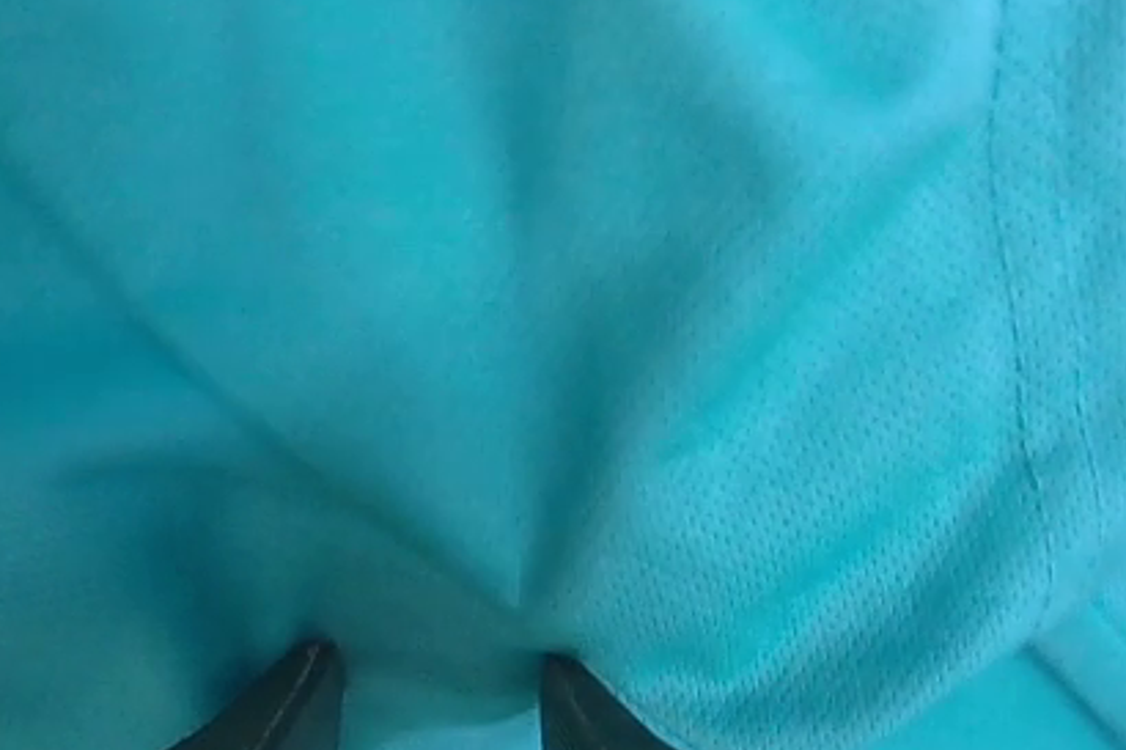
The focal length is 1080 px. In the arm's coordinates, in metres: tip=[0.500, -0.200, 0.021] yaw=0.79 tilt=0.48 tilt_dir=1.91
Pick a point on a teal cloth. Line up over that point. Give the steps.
Teal cloth: pixel (127, 278)
Going straight down, the gripper lands at: (429, 667)
Error right in the image ~ -0.034 m
Error up in the image ~ 0.055 m
Image right, in the arm's axes = (cos(yaw), sin(yaw)) = (cos(0.79), sin(0.79)) = (0.704, 0.710)
Image up, in the arm's axes = (-sin(yaw), cos(yaw)) = (-0.710, 0.704)
Move = error right * image right + error up * image up = -0.034 * (0.704, 0.710) + 0.055 * (-0.710, 0.704) = (-0.063, 0.015) m
New position = tip + move = (0.500, -0.200) + (-0.063, 0.015) = (0.437, -0.185) m
Distance to move = sqrt((-0.063)**2 + 0.015**2) = 0.065 m
Already lined up (within 0.02 m)? 0.065 >= 0.02, so no
